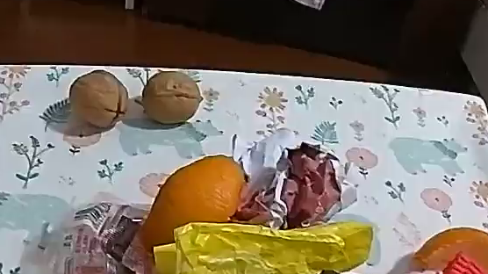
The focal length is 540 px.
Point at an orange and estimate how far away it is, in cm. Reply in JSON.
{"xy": [206, 190], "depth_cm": 25.0}
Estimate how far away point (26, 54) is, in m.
1.37
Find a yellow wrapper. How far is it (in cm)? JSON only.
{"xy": [211, 257], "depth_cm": 21.2}
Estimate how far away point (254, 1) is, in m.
1.38
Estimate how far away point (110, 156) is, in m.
0.32
